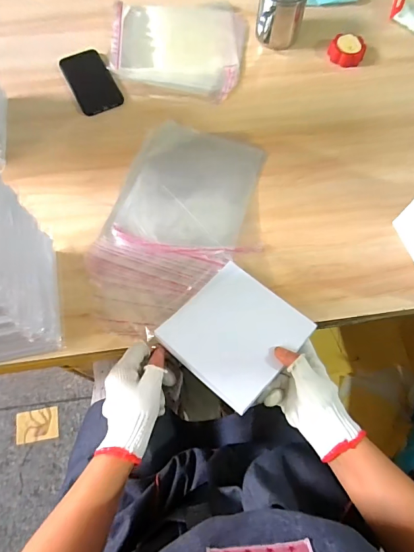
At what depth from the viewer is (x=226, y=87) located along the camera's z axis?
2.289 feet

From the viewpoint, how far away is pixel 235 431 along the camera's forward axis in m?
0.58

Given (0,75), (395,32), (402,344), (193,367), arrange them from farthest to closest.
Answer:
(402,344), (395,32), (0,75), (193,367)

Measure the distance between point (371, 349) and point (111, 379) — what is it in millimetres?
955

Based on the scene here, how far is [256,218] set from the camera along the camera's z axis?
1.926 feet

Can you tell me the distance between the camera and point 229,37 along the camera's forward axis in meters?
0.74

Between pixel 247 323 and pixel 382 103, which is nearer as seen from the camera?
pixel 247 323

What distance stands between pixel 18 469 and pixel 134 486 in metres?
0.90

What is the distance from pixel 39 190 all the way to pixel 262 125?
0.39m

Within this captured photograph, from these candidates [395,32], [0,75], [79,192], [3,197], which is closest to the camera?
[3,197]

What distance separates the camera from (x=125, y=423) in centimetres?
42.6

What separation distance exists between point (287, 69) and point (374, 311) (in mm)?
488

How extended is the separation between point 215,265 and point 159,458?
0.28 m

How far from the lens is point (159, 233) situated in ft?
1.89

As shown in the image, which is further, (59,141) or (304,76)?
(304,76)

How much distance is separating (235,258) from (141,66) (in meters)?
0.43

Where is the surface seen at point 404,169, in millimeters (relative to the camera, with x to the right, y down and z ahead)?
(347, -187, 659)

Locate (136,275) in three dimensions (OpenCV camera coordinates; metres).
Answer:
(-0.104, -0.001, 0.551)

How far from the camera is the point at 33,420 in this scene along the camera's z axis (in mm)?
1213

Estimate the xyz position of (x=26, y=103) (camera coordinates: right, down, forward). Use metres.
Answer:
(-0.316, -0.304, 0.659)

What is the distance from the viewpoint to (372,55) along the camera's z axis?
72.9cm

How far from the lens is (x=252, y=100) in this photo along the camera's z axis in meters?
0.69

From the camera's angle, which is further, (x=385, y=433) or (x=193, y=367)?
(x=385, y=433)
